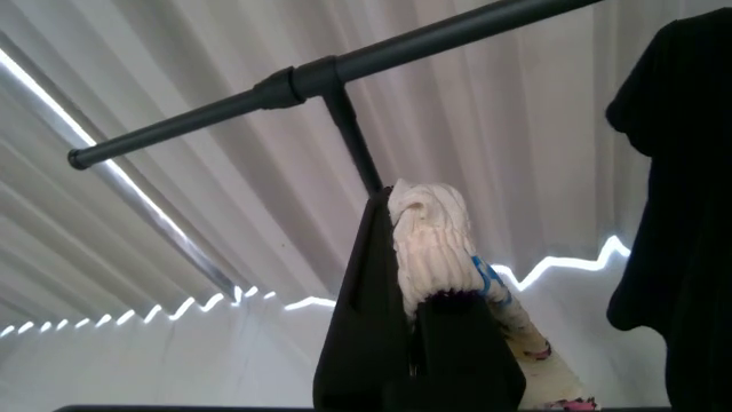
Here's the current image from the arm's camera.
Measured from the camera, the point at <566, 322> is 1158 millimeters away.
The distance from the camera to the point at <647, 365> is 1044 millimeters.
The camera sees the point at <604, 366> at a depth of 1072 millimeters.
